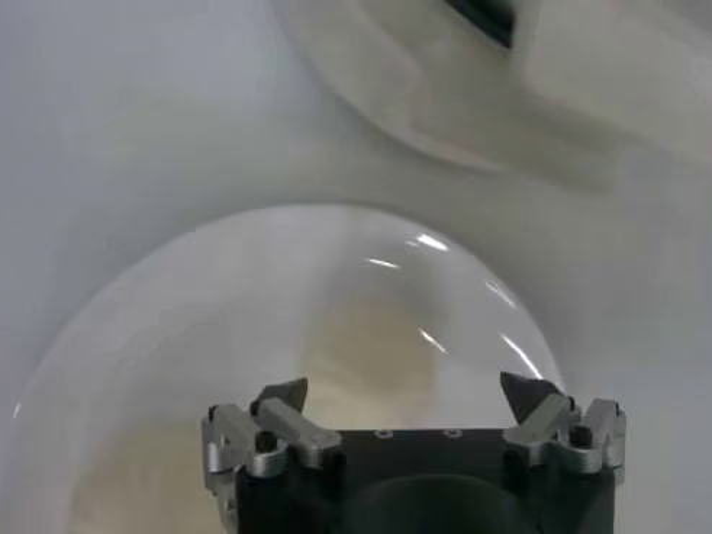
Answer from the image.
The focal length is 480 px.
[request] Let me know whether the point at x=292, y=501 is farther from the camera than 78 mm.
[A] Yes
[B] No
[reply] [A] Yes
[request] which one closer to camera, the point at x=119, y=222 or the point at x=664, y=392?
[A] the point at x=664, y=392
[B] the point at x=119, y=222
[reply] [B] the point at x=119, y=222
[request] I'm trying to figure out how much farther back the point at x=554, y=253 is than the point at x=16, y=308. Any idea?
[A] 7 mm
[B] 48 mm
[C] 14 mm
[D] 25 mm
[reply] [B] 48 mm
[request] camera to the point at x=166, y=404 distance pls
[A] 126 mm
[B] 267 mm
[C] 60 mm
[reply] [B] 267 mm
[request] Please give distance of the point at x=664, y=392 from the point at x=16, y=308.
[A] 408 mm
[B] 662 mm
[reply] [A] 408 mm
[request] Report the depth value at the point at x=669, y=280.
[A] 193 mm
[B] 552 mm
[C] 326 mm
[reply] [C] 326 mm
[request] In three-dimensional space, how far apart are the point at x=554, y=253 and the point at x=119, y=222?
[A] 266 mm
[B] 404 mm
[reply] [A] 266 mm
